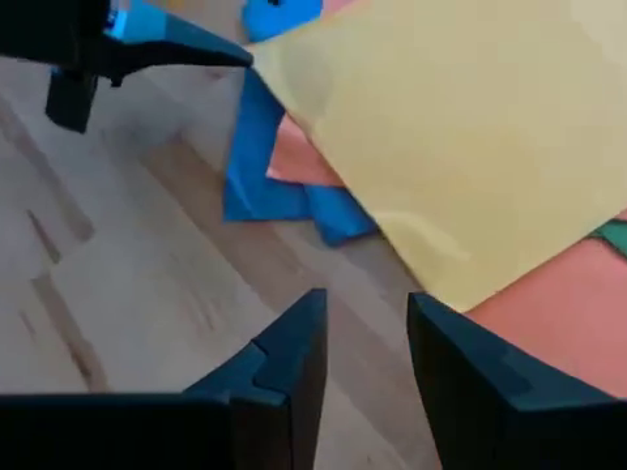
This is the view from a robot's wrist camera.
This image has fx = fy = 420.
Operator: Pick the nearer of the surface at (217, 342) and the surface at (112, 246).
Robot: the surface at (217, 342)
Operator: how far the surface at (489, 59) from the surface at (263, 223)
Robot: 18.2 cm
Operator: What's the camera's distance to the surface at (128, 146)?
Robot: 27.5 cm
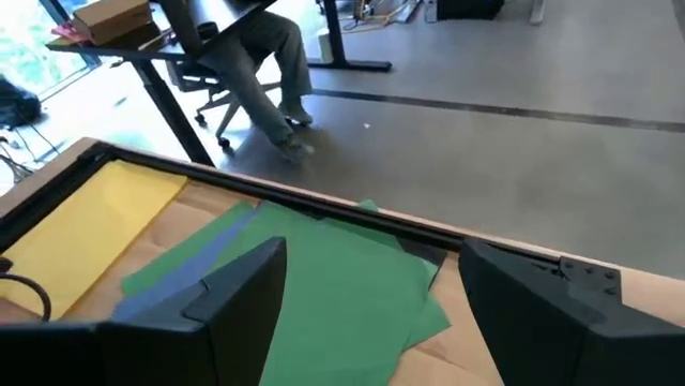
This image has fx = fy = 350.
Operator: Pick the nearer of the surface at (411, 113) and the surface at (491, 47).
Robot: the surface at (411, 113)
Operator: how far the surface at (549, 188) from the surface at (500, 26)
Robot: 166.9 cm
Operator: What's the camera's distance to the surface at (500, 26)?
Robot: 260.3 cm
